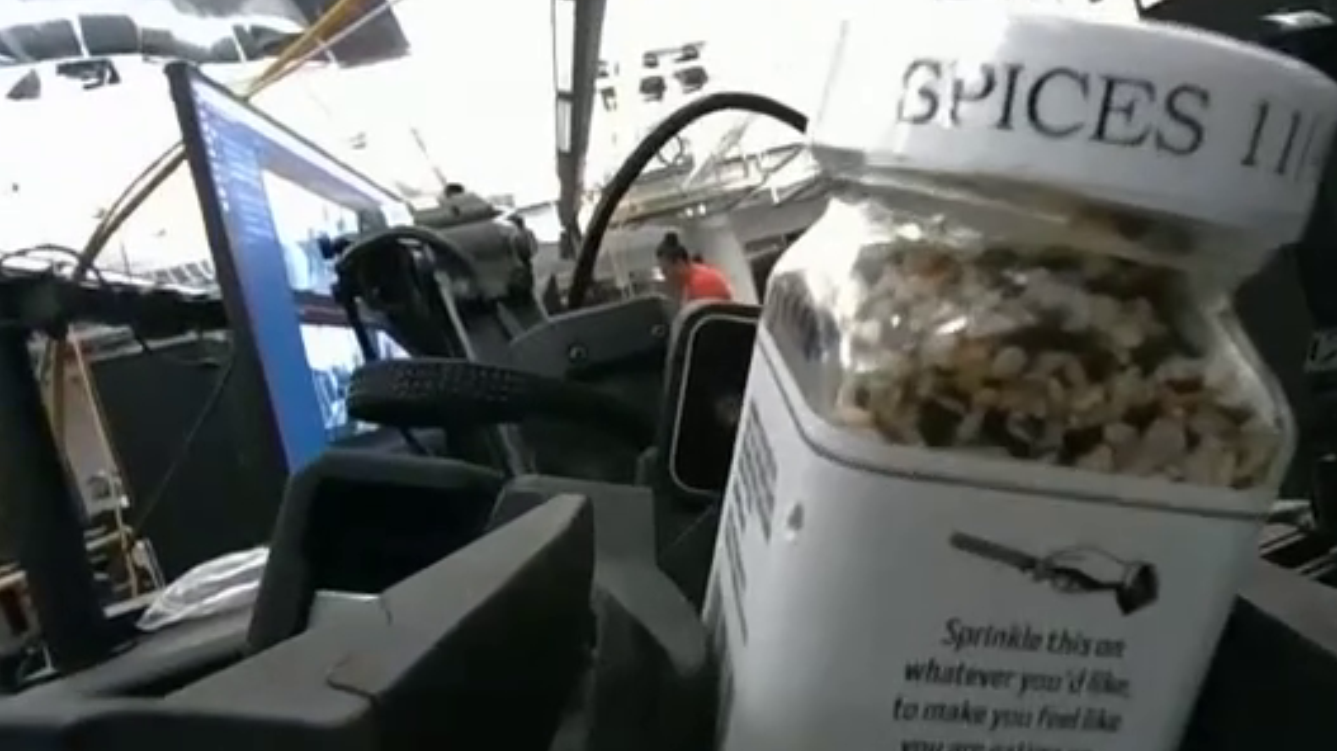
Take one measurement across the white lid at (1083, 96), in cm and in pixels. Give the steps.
Actual span ~ 1.2 cm
Endpoints: (1066, 190), (1098, 20)
Apparent span = sqrt((1098 - 1066)**2 + (190 - 20)**2) = 173 px
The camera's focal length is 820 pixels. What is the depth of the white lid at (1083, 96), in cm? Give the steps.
Depth = focal length * actual span / apparent span = 820 * 1.2 / 173 = 5.7 cm
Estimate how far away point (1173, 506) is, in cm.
6.5
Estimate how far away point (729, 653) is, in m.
0.09
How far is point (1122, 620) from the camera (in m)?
0.07
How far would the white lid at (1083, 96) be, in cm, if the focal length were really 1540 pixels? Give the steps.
Depth = focal length * actual span / apparent span = 1540 * 1.2 / 173 = 10.7 cm
